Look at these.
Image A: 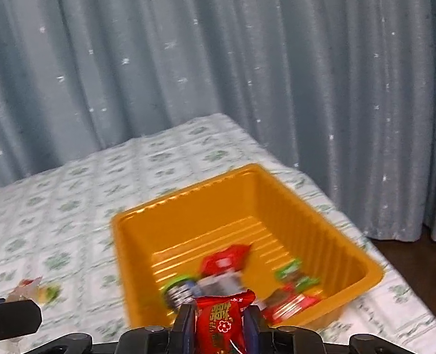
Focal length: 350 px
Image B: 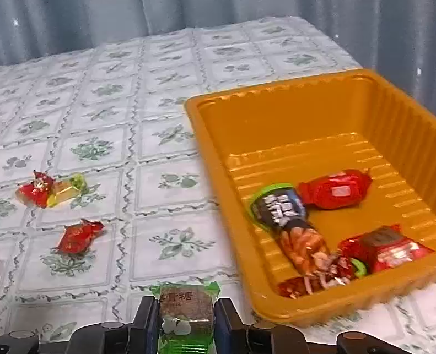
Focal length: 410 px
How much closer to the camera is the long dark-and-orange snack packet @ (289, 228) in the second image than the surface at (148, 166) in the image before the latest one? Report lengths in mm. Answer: 418 millimetres.
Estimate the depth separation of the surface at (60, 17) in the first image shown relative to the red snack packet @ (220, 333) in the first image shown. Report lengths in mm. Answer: About 646 millimetres.
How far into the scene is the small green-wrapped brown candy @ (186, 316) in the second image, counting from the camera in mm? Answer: About 128 millimetres.
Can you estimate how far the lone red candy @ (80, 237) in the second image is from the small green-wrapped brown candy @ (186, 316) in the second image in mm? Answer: About 237 millimetres.
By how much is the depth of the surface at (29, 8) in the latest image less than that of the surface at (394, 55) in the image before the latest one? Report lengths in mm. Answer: 241 millimetres.
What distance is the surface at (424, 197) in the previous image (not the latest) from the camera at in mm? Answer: About 1286 millimetres.
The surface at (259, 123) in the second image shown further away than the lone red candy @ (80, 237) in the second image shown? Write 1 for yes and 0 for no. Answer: 1
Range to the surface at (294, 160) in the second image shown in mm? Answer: About 422 millimetres.
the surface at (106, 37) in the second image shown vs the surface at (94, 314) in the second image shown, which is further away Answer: The surface at (106, 37) in the second image shown.
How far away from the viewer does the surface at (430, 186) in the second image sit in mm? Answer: About 340 millimetres.
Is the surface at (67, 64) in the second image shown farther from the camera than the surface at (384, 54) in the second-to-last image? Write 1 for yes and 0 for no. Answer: 0
